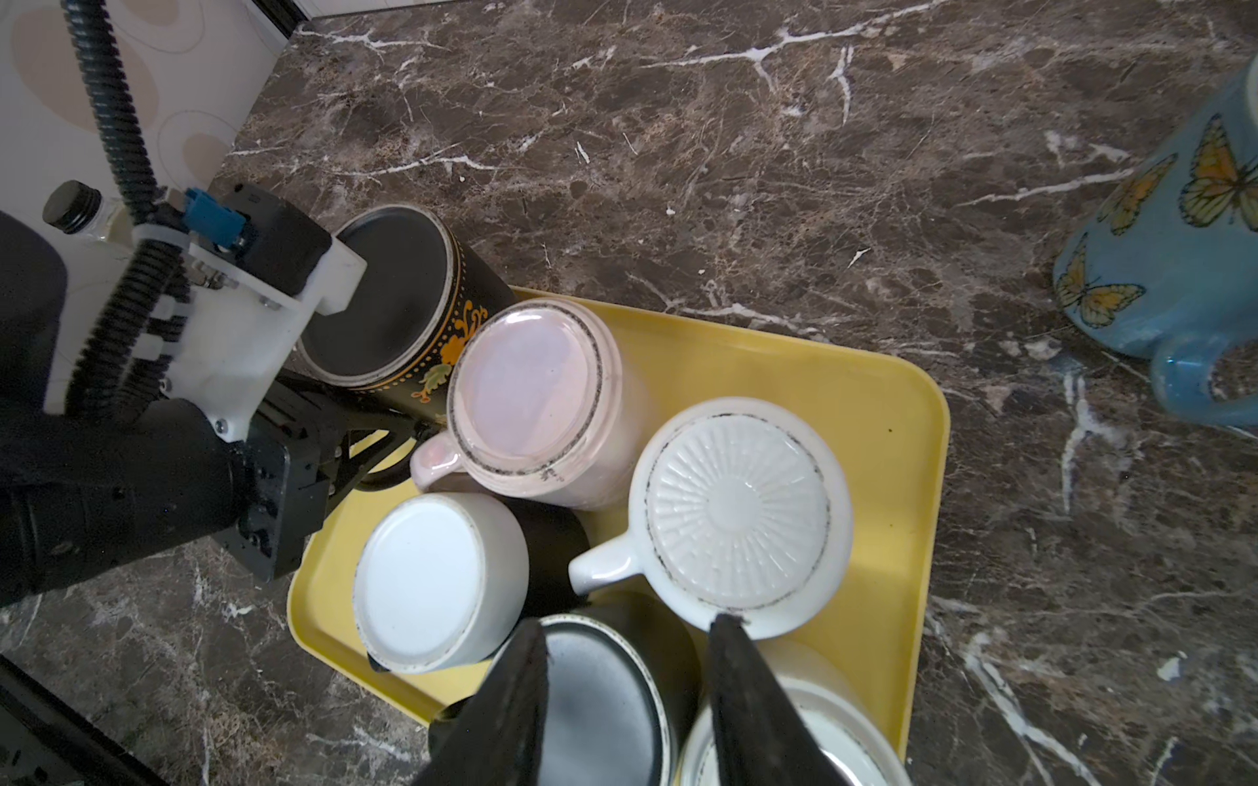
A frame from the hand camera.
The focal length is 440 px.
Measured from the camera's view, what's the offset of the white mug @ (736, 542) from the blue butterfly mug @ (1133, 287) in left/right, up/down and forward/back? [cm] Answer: Left: 19.2 cm, then down: 10.1 cm, then back: 2.8 cm.
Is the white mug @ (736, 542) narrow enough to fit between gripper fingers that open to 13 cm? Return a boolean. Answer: True
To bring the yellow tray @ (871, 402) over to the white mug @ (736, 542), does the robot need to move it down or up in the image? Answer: Down.
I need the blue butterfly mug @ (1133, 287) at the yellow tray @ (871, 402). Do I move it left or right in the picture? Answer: Left.
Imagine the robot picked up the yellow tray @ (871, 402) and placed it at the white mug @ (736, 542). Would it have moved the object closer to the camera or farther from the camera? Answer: Closer.
